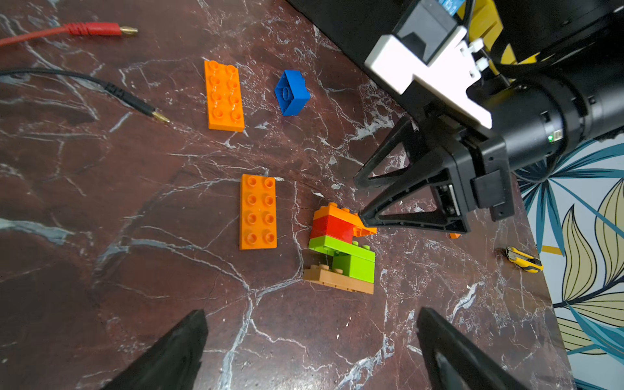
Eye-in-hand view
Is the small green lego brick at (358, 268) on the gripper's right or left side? right
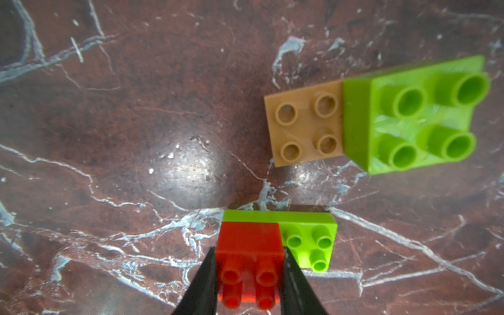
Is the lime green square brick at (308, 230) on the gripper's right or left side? right
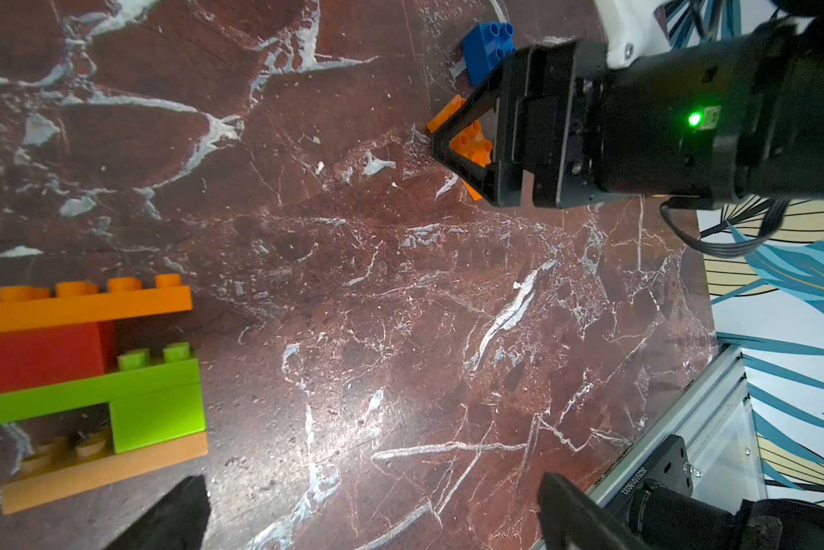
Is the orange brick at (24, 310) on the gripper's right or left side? left
